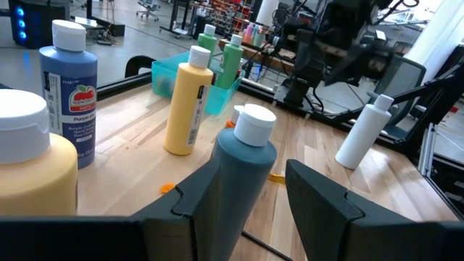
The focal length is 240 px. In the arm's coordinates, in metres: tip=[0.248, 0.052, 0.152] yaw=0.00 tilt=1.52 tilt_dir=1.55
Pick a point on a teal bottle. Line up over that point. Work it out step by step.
Teal bottle: pixel (243, 167)
Going straight down, the gripper lands: below the image
Error right in the image ≈ 0.005 m
Error up in the image ≈ 0.050 m
Image right, in the arm's axes = (cos(yaw), sin(yaw)) = (cos(0.00), sin(0.00)) = (1.000, 0.000)
Image up, in the arm's axes = (-sin(yaw), cos(yaw)) = (0.000, 1.000)
Move = error right × image right + error up × image up = 0.005 × (1.000, 0.000) + 0.050 × (0.000, 1.000) = (0.005, 0.050) m
Goal = tip + move = (0.248, 0.052) + (0.005, 0.050) = (0.253, 0.102) m
Length of the move = √(0.005² + 0.050²) = 0.050 m
Lined up before the move (within 0.02 m)? 0.050 ≥ 0.02, so no
